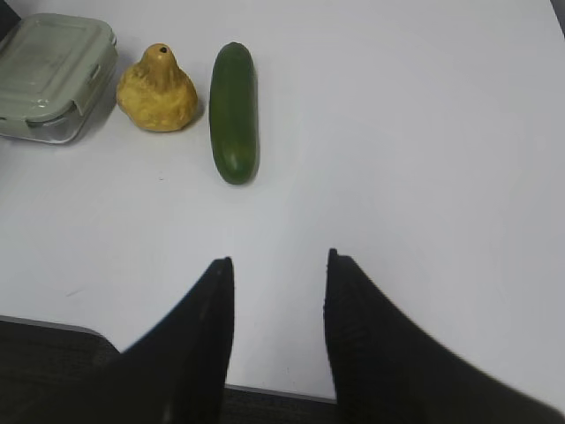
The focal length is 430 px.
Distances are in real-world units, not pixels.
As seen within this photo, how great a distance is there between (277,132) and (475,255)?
218 millimetres

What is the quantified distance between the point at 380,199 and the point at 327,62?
19.5 centimetres

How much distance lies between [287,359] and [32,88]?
12.36 inches

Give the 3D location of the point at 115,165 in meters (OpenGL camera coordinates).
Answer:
(-0.161, 0.029, -0.413)

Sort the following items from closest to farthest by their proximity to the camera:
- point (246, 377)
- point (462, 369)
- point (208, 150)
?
point (462, 369)
point (246, 377)
point (208, 150)

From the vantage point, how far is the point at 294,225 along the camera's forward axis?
1.253 feet

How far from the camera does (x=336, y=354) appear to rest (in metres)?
0.108

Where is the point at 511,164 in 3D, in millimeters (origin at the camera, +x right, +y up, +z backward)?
(222, 31, -428)

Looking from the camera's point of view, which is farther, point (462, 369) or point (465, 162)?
point (465, 162)

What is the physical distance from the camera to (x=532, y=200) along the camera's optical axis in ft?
1.326

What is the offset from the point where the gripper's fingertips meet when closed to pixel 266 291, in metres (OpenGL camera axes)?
(-0.014, -0.051, -0.225)

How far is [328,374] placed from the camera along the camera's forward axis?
0.313 metres

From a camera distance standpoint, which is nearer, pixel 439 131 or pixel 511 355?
pixel 511 355

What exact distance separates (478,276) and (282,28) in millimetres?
364

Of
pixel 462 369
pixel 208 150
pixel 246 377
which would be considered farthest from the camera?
pixel 208 150

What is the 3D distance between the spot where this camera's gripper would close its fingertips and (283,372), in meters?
0.216

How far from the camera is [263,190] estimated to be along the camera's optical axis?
15.84 inches

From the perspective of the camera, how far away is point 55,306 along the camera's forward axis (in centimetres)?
33.5

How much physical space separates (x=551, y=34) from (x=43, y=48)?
1.914 ft

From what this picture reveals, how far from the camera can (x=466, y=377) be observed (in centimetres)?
6.7

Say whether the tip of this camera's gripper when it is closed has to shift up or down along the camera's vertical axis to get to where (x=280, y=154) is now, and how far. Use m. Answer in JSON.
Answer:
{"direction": "up", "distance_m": 0.067}

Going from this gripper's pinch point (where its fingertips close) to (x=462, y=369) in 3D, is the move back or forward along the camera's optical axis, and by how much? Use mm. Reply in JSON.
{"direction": "back", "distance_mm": 51}

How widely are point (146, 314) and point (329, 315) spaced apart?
0.255m

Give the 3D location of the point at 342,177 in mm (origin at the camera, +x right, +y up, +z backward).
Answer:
(55, 18, -414)

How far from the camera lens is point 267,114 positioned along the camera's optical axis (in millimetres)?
458

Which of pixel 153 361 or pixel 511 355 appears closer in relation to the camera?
pixel 153 361

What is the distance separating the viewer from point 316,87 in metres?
0.483
